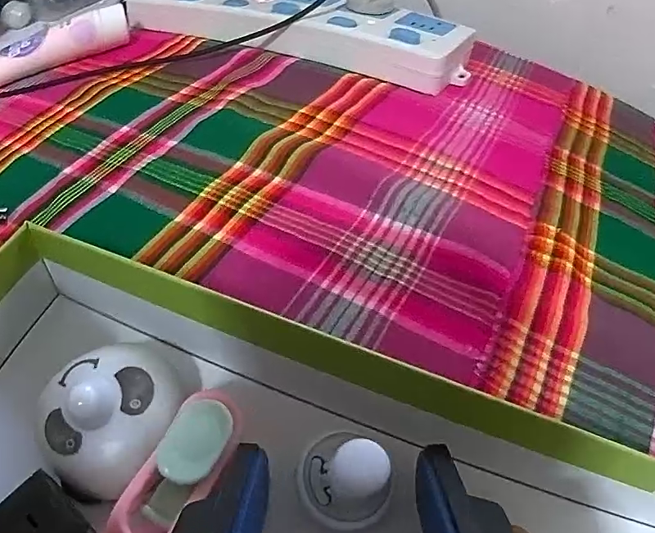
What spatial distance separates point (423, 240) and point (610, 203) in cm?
11.4

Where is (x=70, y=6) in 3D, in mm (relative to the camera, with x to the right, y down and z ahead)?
(-242, -255, 390)

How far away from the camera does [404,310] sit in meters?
0.17

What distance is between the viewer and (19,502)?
0.315 ft

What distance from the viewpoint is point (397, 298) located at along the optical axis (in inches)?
6.79

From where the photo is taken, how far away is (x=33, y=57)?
0.28 meters

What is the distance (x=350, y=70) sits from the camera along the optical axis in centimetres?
29.0

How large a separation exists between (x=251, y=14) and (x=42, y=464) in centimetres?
28.4

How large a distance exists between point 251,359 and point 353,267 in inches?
2.33

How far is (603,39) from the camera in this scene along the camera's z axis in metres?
0.35

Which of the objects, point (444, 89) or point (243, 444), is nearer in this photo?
point (243, 444)

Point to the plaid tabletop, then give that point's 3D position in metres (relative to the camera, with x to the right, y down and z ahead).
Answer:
(382, 209), at (0.022, -0.023, 0.203)

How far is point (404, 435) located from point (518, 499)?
38 mm

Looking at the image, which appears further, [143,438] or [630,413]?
[630,413]

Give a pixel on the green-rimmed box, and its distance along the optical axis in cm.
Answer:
(210, 295), 12.4 cm

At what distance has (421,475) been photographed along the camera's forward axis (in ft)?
0.35

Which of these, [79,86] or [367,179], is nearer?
[367,179]

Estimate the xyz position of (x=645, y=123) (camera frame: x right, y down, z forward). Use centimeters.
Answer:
(22.5, -11.0, 30.1)

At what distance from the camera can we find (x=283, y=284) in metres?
0.17
